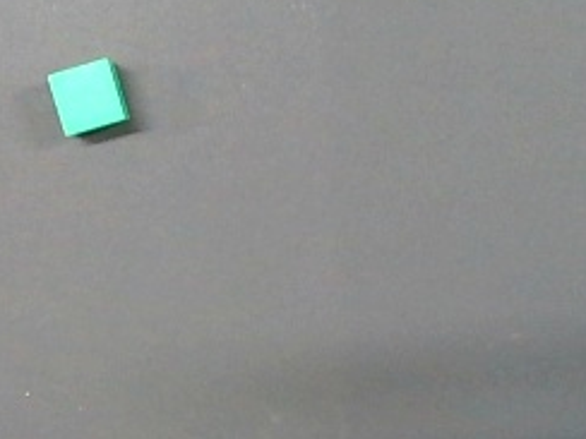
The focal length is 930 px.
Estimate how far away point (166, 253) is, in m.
0.57
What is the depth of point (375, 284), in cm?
56.9
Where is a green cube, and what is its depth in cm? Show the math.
Location: (85, 92)
Edges: (55, 107), (120, 88)
Size in pixels = √((120 − 55)² + (107 − 88)²) = 68 px
Actual size ≈ 3.8 cm
Depth = focal length × actual size ÷ size in pixels = 930 × 3.8 ÷ 68 = 52.0 cm
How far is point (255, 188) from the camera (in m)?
0.56
